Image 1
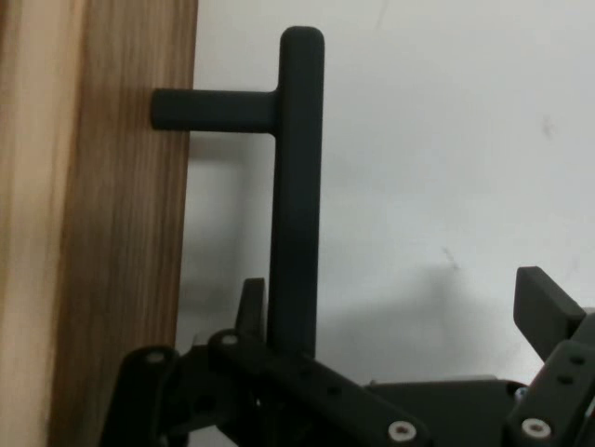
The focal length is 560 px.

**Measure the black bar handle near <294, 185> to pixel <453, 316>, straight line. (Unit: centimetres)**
10.1

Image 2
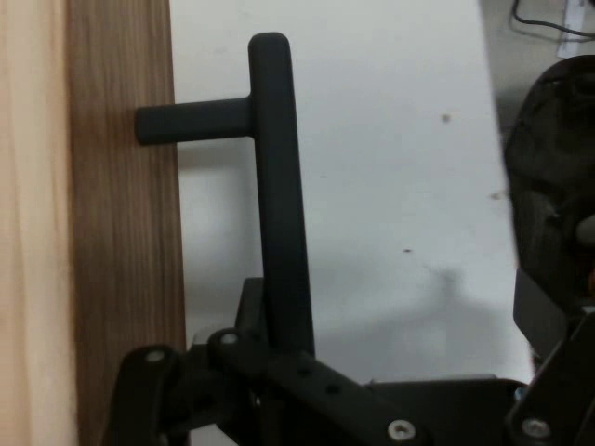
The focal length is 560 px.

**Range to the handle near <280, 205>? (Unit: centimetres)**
18.4

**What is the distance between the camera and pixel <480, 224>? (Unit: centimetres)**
24.6

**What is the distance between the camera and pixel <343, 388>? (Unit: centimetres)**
10.6

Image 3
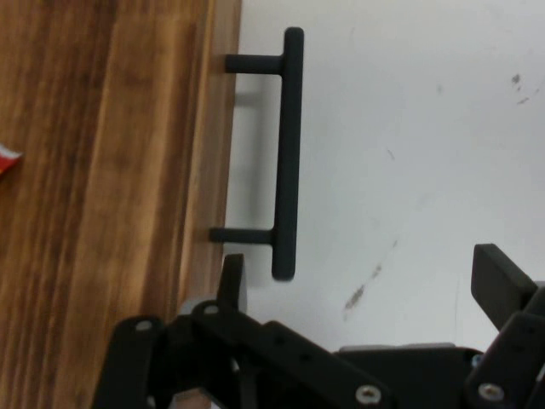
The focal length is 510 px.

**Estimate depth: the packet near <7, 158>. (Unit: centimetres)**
27.1

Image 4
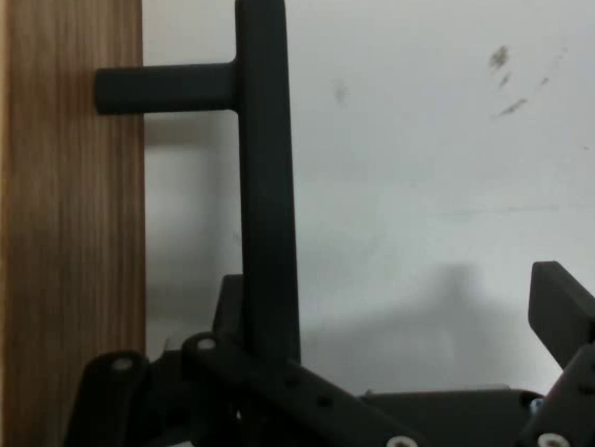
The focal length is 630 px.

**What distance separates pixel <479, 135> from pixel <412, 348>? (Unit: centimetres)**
8.3

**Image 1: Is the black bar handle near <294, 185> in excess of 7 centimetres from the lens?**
yes

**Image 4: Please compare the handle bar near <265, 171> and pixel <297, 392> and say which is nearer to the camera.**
pixel <297, 392>

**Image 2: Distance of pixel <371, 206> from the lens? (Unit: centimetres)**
25.1

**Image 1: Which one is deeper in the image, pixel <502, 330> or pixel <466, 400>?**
pixel <502, 330>

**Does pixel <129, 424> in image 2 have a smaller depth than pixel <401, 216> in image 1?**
yes

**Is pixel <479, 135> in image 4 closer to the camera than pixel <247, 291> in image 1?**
no

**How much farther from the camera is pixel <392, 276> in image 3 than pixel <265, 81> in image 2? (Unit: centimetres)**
18.5

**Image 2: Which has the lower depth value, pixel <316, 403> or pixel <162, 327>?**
pixel <316, 403>

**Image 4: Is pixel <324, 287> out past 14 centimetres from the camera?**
yes

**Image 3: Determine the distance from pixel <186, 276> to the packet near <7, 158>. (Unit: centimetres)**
11.3

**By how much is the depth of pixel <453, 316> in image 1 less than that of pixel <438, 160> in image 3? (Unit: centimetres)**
17.0

